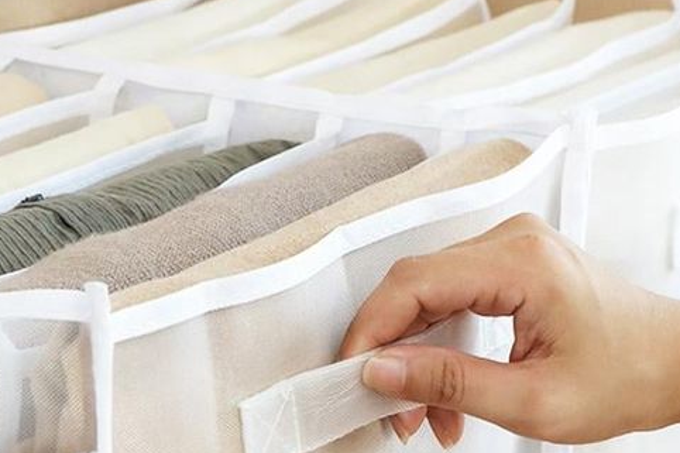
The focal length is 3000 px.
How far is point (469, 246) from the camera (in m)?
1.158
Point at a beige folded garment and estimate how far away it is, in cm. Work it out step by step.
Pixel: (220, 219)
Edges: (0, 287), (419, 147)
Span in pixels = √((419 − 0)² + (287 − 147)²) = 442 px
Physical span ≈ 17.4 cm
Depth = focal length × physical span / span in pixels = 3000 × 17.4 / 442 = 118.1 cm
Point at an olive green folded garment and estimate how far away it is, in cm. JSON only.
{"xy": [45, 225], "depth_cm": 120.5}
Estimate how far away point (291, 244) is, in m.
1.130
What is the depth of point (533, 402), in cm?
116.2
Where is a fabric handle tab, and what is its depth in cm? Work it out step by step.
Pixel: (343, 397)
Edges: (244, 445), (501, 321)
Span in pixels = √((501 − 244)² + (445 − 321)²) = 285 px
Physical span ≈ 10.7 cm
Depth = focal length × physical span / span in pixels = 3000 × 10.7 / 285 = 112.6 cm
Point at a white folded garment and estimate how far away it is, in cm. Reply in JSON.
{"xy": [216, 14], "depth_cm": 152.3}
